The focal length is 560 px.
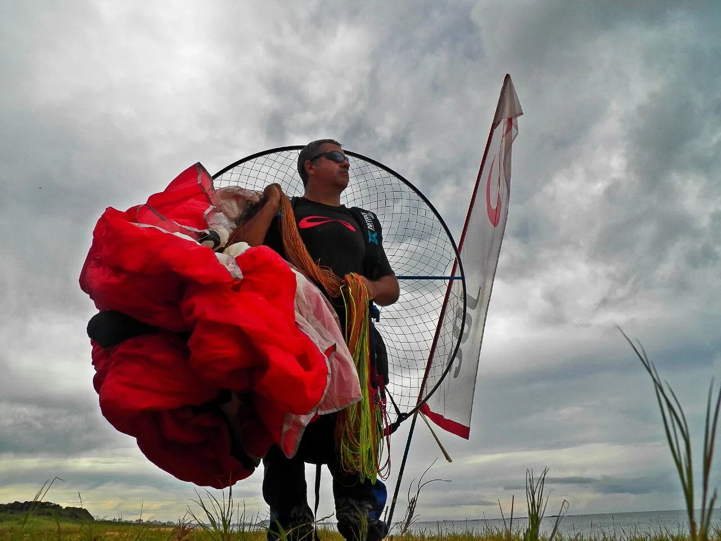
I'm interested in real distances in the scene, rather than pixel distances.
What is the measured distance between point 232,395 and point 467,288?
350cm

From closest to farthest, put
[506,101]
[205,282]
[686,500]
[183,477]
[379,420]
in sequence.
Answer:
[686,500]
[205,282]
[183,477]
[379,420]
[506,101]

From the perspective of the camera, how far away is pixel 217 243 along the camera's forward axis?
2.58 metres

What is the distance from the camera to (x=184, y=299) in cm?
219

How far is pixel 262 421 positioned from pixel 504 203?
4057 millimetres

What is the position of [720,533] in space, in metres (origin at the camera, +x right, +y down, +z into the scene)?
(1.73, 1.27, 2.69)

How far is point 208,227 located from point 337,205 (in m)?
1.28

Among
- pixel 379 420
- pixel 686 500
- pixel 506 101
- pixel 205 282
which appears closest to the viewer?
pixel 686 500

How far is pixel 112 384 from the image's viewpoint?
215 cm

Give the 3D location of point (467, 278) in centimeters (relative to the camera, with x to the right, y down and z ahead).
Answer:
(106, 8, 554)

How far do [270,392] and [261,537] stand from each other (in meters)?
2.75

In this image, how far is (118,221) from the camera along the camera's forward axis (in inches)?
87.9

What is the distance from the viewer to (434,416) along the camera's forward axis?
17.5 ft

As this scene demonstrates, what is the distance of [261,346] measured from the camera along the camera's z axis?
2068mm

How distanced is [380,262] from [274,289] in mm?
1430

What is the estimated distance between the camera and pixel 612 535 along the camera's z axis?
3490mm

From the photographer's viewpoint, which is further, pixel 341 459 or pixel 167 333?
pixel 341 459

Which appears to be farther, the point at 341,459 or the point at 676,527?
the point at 676,527

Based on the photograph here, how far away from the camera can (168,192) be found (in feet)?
8.99

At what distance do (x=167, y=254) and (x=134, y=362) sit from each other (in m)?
0.46

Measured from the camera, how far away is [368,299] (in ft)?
10.4

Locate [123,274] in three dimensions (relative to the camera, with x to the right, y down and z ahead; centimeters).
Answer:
(-94, 1, 222)

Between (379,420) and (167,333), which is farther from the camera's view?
(379,420)
